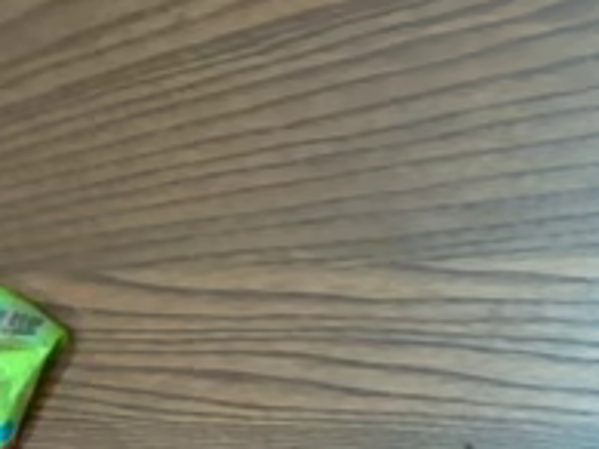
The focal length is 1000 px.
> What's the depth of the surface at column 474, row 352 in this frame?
Somewhere near 33.1 centimeters.
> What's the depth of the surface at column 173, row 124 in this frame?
Somewhere near 40.1 centimeters.
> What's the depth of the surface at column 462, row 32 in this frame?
Somewhere near 34.7 centimeters.
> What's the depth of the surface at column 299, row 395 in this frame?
Somewhere near 36.0 centimeters.
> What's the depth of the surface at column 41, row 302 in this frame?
Somewhere near 42.2 centimeters.
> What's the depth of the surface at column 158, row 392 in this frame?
Somewhere near 39.0 centimeters.
